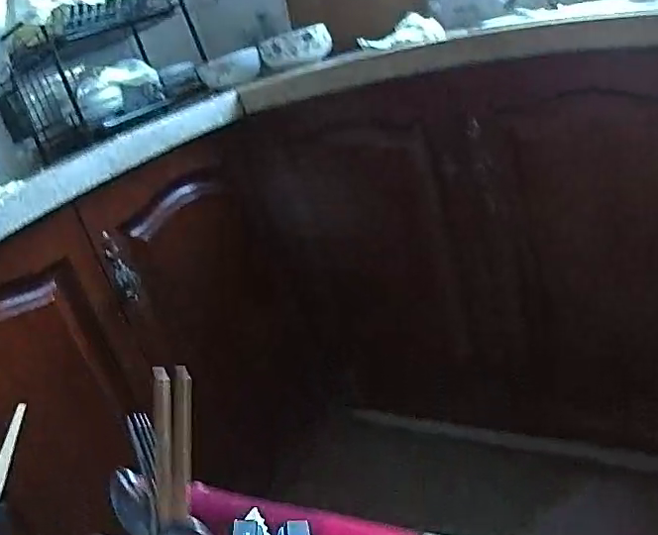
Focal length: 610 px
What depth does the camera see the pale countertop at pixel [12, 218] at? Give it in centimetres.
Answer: 73.8 centimetres
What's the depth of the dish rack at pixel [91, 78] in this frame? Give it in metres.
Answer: 1.234 metres
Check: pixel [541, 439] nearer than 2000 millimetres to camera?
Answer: Yes
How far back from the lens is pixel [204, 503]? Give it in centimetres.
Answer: 42.5 centimetres
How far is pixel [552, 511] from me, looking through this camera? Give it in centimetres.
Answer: 95.9 centimetres
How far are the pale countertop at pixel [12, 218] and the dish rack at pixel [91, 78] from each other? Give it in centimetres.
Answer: 61.6 centimetres
